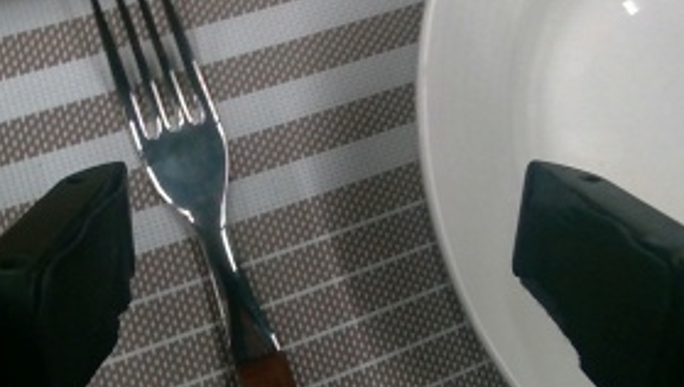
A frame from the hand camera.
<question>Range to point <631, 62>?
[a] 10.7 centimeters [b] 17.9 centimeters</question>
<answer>b</answer>
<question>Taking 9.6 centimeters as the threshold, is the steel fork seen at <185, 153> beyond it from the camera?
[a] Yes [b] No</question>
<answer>a</answer>
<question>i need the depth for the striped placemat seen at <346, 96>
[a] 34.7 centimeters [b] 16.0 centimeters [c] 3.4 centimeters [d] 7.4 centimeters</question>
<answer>b</answer>
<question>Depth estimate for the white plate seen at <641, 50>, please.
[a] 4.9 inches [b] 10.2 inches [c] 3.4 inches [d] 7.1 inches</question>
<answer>d</answer>
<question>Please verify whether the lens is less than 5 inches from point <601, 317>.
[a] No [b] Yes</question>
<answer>b</answer>
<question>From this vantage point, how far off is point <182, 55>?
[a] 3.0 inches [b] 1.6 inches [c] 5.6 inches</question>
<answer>c</answer>
